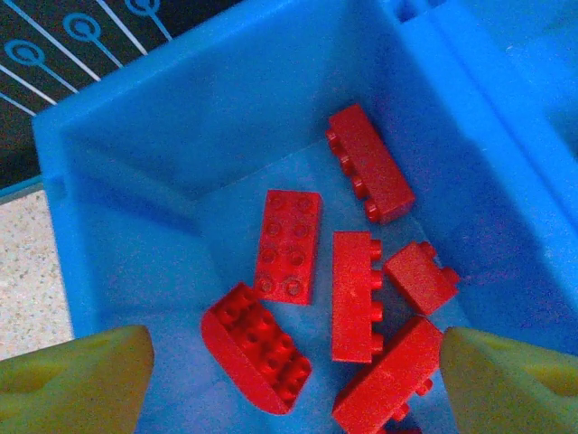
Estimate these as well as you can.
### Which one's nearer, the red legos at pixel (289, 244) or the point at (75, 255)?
the point at (75, 255)

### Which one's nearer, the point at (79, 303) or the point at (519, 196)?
the point at (519, 196)

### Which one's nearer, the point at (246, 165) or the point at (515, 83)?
the point at (515, 83)

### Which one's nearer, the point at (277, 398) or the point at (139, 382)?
the point at (139, 382)

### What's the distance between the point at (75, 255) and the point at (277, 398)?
10.8 centimetres

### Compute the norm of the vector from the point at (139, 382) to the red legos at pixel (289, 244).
12.0 centimetres

